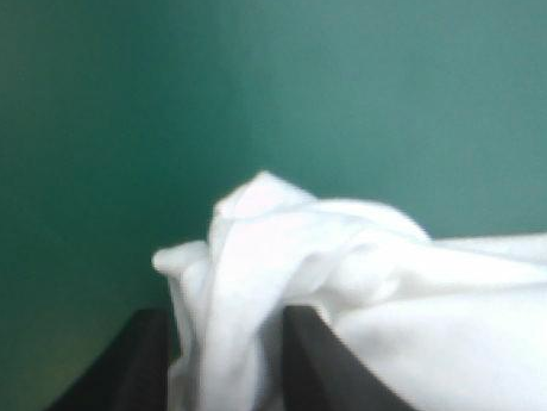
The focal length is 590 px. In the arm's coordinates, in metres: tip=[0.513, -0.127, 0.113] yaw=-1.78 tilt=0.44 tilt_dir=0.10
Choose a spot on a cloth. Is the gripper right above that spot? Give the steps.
Cloth: pixel (483, 330)
Where the gripper would land: (228, 349)
Offset right in the image: about 0.052 m
Offset up in the image: about 0.003 m
Image right, in the arm's axes = (cos(yaw), sin(yaw)) = (cos(-1.78), sin(-1.78)) = (-0.208, -0.978)
Image up, in the arm's axes = (-sin(yaw), cos(yaw)) = (0.978, -0.208)
Move = offset right * image right + offset up * image up = 0.052 * (-0.208, -0.978) + 0.003 * (0.978, -0.208) = (-0.008, -0.051) m
Target = tip + move = (0.513, -0.127) + (-0.008, -0.051) = (0.505, -0.178) m
Distance to move = sqrt((-0.008)^2 + (-0.051)^2) = 0.052 m
Lined up (within 0.02 m)? 0.052 >= 0.02, so no
